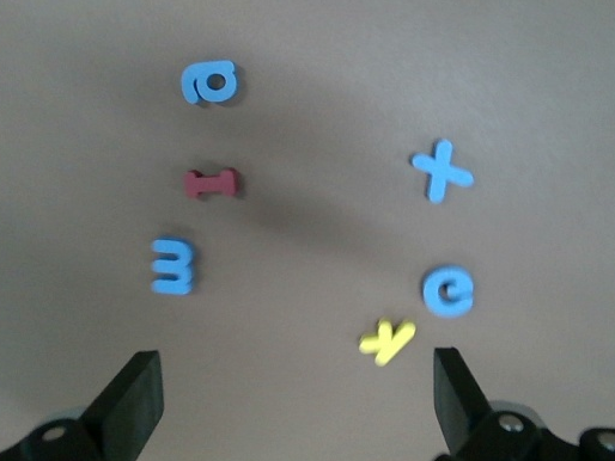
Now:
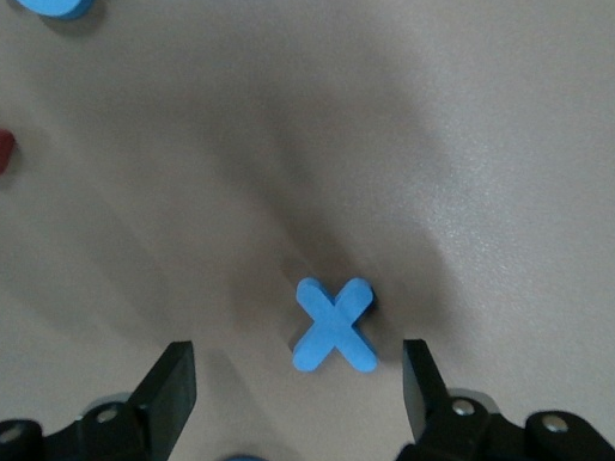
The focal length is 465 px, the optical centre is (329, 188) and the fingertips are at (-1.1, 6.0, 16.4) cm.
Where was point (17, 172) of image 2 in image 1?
[245, 186]
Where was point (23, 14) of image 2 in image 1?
[210, 107]
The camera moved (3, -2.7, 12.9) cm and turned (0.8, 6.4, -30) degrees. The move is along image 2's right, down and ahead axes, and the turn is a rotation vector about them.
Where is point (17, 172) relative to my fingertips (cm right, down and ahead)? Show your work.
Match in image 1: (245, 186)
Lens distortion: small
Corrected for the turn = (245, 186) rotated by (-0.8, -6.4, 30) degrees = (204, 136)
Disparity in x = 204 - 17 = 187 px
Pixels from centre = 204 - 329 = -125 px
Depth = (focal length · move right - pixels from centre · move ahead) / disparity = (465 · 3 - (-125) · 12.9) / 187 = (1395 - (-1612.5)) / 187 = 3007.5 / 187 = 16.1 cm
Right of the camera ≈ -11.0 cm
Down from the camera ≈ -0.6 cm
Offset = (right, down, depth) - fingertips = (-11.0, -0.6, 16.1) - (-1.1, 6.0, 16.4) = (-9.9, -6.6, -0.3) cm
Between the fingers? no
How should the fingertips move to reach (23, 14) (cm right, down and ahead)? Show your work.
Match in image 1: (210, 107)
Lens distortion: small
Corrected for the turn = (210, 107) rotated by (-0.8, -6.4, 30) degrees = (213, 48)
Disparity in x = 213 - 23 = 190 px
Pixels from centre = 213 - 329 = -116 px
Depth = (focal length · move right - pixels from centre · move ahead) / disparity = (465 · 3 - (-116) · 12.9) / 190 = (1395 - (-1496.4)) / 190 = 2891.4 / 190 = 15.2 cm
Right of the camera ≈ -10.1 cm
Down from the camera ≈ -5.8 cm
Offset = (right, down, depth) - fingertips = (-10.1, -5.8, 15.2) - (-1.1, 6.0, 16.4) = (-9.0, -11.8, -1.2) cm
Between the fingers? no
